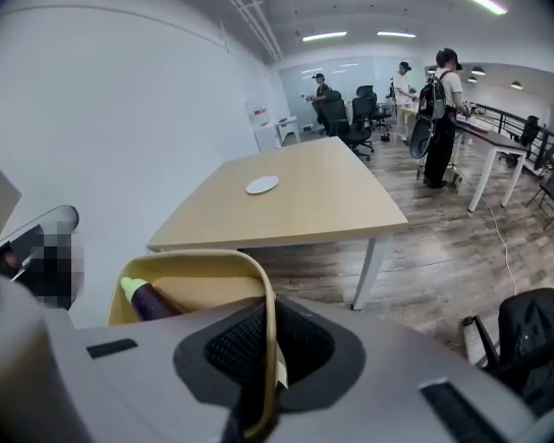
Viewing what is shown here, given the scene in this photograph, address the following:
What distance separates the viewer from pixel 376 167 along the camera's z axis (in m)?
1.93

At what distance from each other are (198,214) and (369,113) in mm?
2776

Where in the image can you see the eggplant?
[152, 305]

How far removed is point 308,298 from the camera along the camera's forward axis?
92.4 centimetres

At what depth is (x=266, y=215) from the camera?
0.49 meters

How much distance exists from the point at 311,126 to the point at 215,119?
411.3 cm

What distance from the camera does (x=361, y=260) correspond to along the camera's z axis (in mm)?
1018

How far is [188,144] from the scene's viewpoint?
896 mm

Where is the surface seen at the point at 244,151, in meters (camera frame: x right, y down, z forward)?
(-0.385, -0.842, 1.724)

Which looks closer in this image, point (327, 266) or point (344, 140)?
point (327, 266)

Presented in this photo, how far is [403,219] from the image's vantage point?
31.7 centimetres

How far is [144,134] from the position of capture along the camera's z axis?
0.58 metres

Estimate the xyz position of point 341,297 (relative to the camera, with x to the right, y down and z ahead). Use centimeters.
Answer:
(40.3, 47.9, 86.5)

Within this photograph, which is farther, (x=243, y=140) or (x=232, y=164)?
(x=243, y=140)

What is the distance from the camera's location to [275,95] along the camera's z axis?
377.8 cm

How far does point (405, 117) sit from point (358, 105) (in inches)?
53.49

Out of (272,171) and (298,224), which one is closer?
(298,224)

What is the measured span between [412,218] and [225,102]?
7.120 ft
